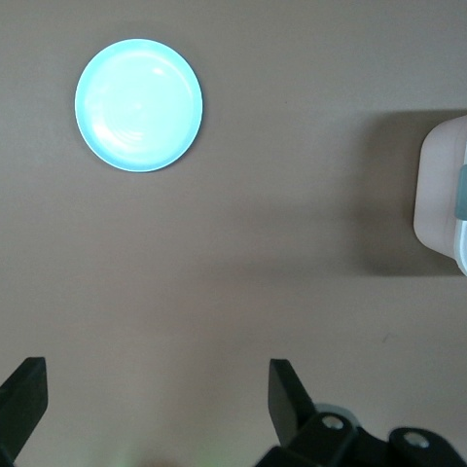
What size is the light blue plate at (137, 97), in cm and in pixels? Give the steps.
Actual size ≈ 18.4 cm
Opposite edges: (92, 59), (184, 151)
Size in pixels = √((184 - 92)² + (151 - 59)²) = 130 px
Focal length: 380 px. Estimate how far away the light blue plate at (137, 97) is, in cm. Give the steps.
Distance from the camera = focal length · actual size / size in pixels = 380 · 18.4 / 130 = 53.8 cm
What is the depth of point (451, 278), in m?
0.612
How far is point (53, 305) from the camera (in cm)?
62.0
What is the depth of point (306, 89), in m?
0.557
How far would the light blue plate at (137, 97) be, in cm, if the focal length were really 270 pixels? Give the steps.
Distance from the camera = focal length · actual size / size in pixels = 270 · 18.4 / 130 = 38.2 cm
